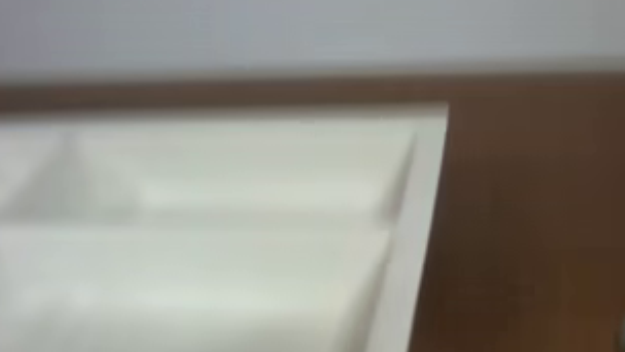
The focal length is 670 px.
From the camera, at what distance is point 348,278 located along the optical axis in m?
0.368

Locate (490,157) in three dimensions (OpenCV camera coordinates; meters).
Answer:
(0.129, -0.014, 0.475)

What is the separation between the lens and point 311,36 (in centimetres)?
63.4

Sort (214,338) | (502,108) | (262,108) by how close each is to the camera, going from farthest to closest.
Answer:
1. (262,108)
2. (502,108)
3. (214,338)

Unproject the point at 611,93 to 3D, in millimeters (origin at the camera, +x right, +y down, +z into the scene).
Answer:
(245, -69, 521)

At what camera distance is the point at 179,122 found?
487 millimetres

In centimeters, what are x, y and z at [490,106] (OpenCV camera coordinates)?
(14.6, -5.8, 53.7)

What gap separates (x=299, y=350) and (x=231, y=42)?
1.256ft

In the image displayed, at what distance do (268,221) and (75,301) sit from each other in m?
0.123

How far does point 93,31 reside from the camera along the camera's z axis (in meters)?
0.695

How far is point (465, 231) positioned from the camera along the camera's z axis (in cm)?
40.9

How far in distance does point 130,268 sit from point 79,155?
0.409ft

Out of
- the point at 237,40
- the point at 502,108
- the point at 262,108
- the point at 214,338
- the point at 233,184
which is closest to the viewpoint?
the point at 214,338

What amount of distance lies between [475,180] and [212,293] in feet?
0.622

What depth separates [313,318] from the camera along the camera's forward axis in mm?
370

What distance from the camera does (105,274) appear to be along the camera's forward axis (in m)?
0.414

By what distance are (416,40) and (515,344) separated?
0.351 meters

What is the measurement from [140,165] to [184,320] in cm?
14.7

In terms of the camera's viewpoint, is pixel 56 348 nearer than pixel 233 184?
Yes

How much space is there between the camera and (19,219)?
43.4 cm

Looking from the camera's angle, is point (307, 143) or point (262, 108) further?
point (262, 108)

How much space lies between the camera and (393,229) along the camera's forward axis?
346 mm

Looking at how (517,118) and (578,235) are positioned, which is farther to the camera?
(517,118)
